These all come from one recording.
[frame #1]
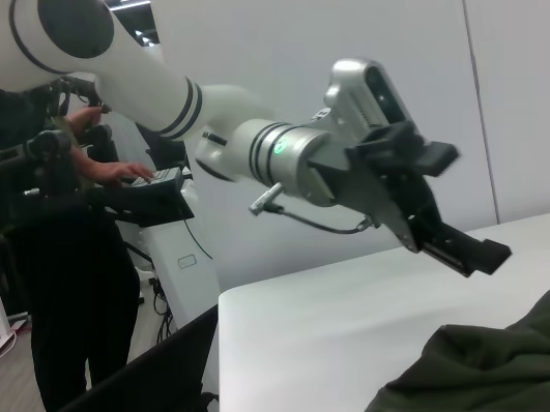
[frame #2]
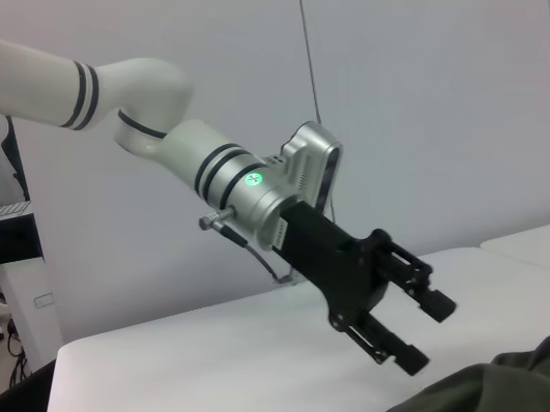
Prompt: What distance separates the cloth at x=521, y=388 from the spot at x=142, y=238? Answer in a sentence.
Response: Measured point to point, the cloth at x=521, y=388 and the spot at x=142, y=238 are 56.7 centimetres apart.

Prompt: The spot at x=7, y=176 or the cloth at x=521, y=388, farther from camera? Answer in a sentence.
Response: Comparing the cloth at x=521, y=388 and the spot at x=7, y=176, the more distant object is the spot at x=7, y=176.

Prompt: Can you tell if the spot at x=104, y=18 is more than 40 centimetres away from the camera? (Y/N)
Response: Y.

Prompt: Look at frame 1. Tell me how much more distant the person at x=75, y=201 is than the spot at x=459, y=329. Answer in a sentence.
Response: Behind the spot at x=459, y=329, at a greater camera distance, sits the person at x=75, y=201, by 111.0 centimetres.

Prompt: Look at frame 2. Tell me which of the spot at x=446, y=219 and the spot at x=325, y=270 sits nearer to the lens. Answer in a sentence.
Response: Between the spot at x=446, y=219 and the spot at x=325, y=270, the one more in the foreground is the spot at x=325, y=270.

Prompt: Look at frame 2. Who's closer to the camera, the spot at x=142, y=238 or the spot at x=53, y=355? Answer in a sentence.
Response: Of the spot at x=142, y=238 and the spot at x=53, y=355, nearest the camera position is the spot at x=142, y=238.

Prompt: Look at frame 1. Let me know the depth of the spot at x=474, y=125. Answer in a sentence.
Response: The camera is separated from the spot at x=474, y=125 by 84.9 centimetres.

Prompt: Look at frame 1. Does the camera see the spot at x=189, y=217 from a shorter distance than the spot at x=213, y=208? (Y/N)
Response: N.

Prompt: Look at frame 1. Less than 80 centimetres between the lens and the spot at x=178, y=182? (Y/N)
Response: N.

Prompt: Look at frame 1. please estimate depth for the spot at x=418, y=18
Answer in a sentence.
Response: The distance between the lens and the spot at x=418, y=18 is 81.7 centimetres.

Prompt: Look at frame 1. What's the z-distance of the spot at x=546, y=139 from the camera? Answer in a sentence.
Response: Along the camera's viewing axis, the spot at x=546, y=139 is 86.0 centimetres out.

